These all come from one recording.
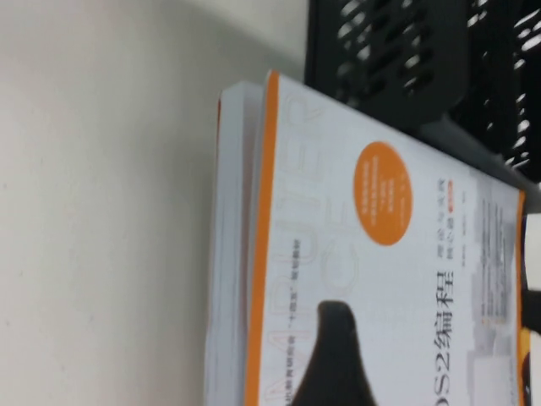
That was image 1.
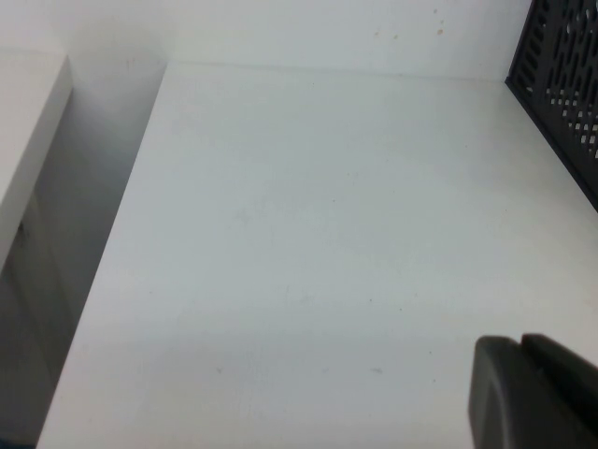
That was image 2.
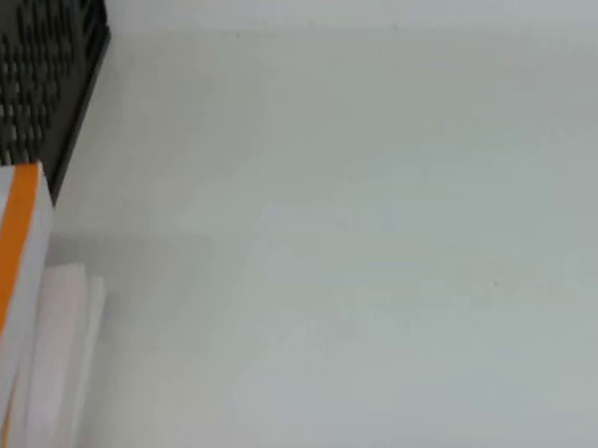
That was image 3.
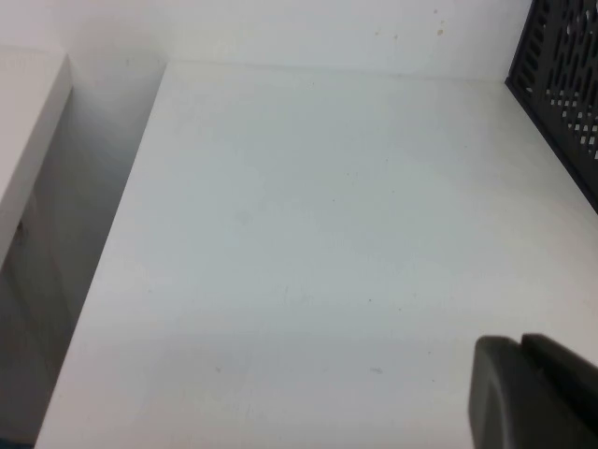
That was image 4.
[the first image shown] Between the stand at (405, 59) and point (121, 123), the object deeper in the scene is the stand at (405, 59).
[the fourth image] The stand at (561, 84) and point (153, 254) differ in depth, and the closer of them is point (153, 254).
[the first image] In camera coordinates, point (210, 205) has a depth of 10 in.
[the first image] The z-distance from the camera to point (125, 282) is 9 in.
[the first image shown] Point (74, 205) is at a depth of 8 in.
